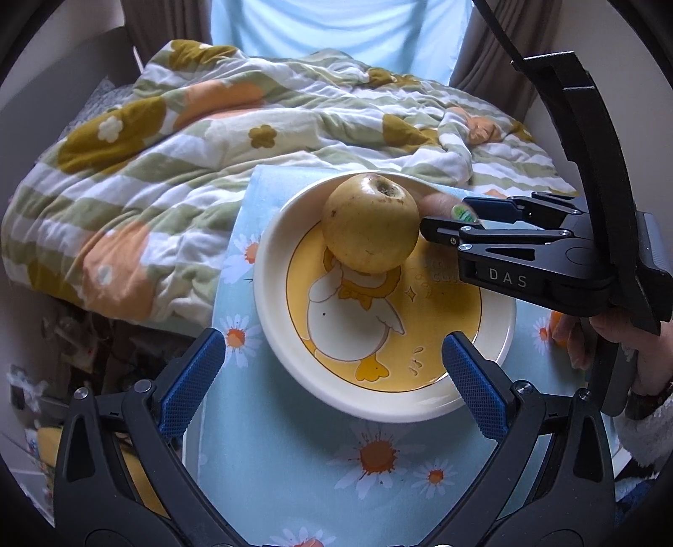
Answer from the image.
What is the distance between the camera and the plate @ x=384, y=395? About 14.8 centimeters
How far is pixel x=548, y=279 from me, looking through this camera? About 8.2 centimeters
Pixel x=292, y=174 is how far from the camera? About 26.3 centimeters
Where along the depth axis is the bed @ x=176, y=151, counting from the camera? About 47.8 centimeters
How far does the camera sit from pixel x=263, y=146? About 54.1 centimeters
What's the 3D distance pixel x=548, y=279 to the bed @ x=176, y=151? About 65.2 centimeters
From the camera, how far is pixel x=412, y=54? About 102.8 centimeters
Any idea how far the plate @ x=384, y=395 is from pixel x=213, y=205? About 44.0 centimeters
